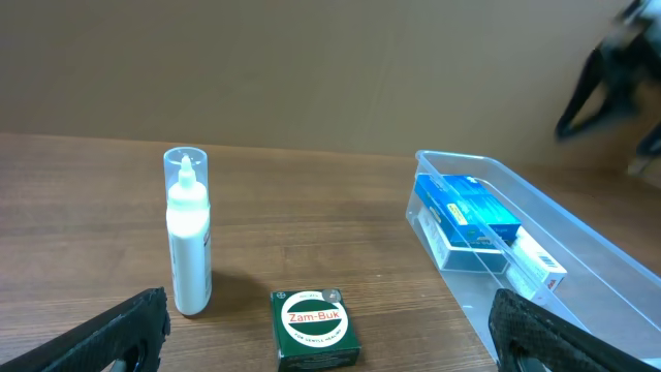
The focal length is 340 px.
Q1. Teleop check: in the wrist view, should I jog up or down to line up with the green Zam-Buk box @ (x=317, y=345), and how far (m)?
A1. Down: 0.150 m

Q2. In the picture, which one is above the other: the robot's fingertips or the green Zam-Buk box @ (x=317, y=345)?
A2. The robot's fingertips

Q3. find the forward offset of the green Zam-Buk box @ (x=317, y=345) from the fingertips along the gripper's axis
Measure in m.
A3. 0.106 m

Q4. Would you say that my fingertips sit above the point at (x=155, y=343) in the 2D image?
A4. Yes

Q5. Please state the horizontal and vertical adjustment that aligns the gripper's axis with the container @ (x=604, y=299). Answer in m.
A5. Right: 0.266 m / down: 0.167 m

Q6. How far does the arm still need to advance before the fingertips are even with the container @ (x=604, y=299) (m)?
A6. 0.172 m

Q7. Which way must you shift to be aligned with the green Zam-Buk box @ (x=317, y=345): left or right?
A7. Left

